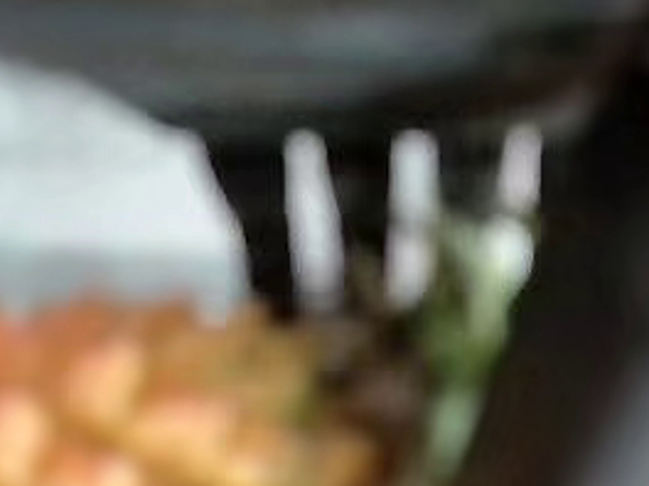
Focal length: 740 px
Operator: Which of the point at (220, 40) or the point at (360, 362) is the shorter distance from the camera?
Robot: point at (220, 40)
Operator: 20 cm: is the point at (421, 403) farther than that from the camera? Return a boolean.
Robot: false
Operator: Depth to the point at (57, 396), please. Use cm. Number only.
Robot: 11.7
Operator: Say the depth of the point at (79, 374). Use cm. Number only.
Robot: 11.7
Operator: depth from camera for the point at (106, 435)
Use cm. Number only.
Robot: 11.4
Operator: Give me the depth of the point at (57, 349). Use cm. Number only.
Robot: 12.2
